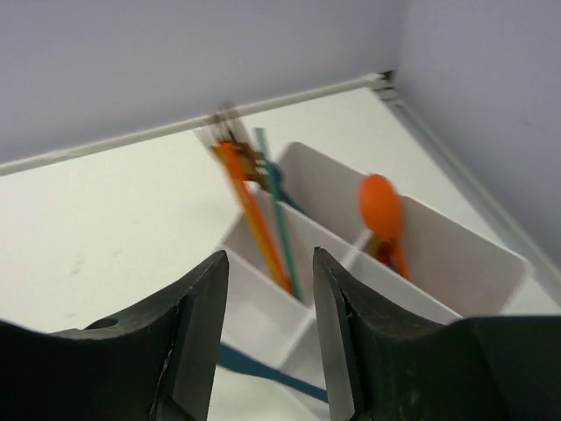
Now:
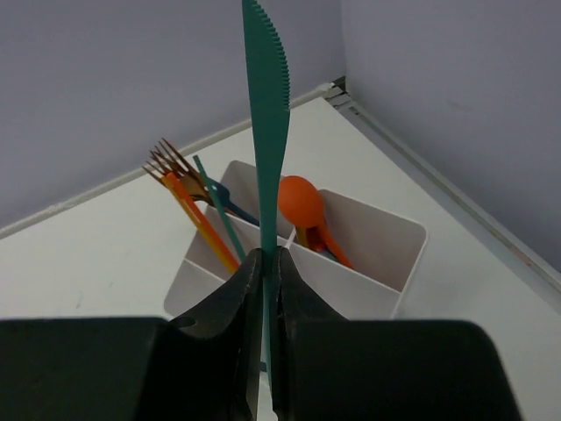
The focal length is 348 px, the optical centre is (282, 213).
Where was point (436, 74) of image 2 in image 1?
[517, 86]
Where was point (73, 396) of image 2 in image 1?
on the gripper
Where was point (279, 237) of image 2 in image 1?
[340, 240]
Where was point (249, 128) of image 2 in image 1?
[290, 105]
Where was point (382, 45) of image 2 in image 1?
[454, 43]
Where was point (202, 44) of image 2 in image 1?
[259, 2]
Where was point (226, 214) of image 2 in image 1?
[277, 201]
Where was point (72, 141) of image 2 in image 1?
[92, 83]
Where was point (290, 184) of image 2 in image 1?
[374, 184]
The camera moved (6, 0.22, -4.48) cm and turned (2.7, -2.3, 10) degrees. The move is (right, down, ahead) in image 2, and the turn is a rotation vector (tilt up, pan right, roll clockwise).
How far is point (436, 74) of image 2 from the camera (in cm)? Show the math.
Same point in image 1: (517, 86)
Lens distortion: small
Corrected for the turn = (517, 86) rotated by (-2.7, 2.3, -10) degrees = (508, 61)
Disparity in x = 508 - 436 = 72 px
Pixels from centre = 508 - 282 = 226 px
Depth = (focal length * move right - pixels from centre * move ahead) / disparity = (348 * 6 - 226 * (-4.48)) / 72 = (2088 - (-1012.48)) / 72 = 3100.48 / 72 = 43.1 cm
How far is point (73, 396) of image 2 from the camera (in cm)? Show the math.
Same point in image 1: it moves with the camera, so can't triangulate
Depth by eye ≈ 3.0 cm
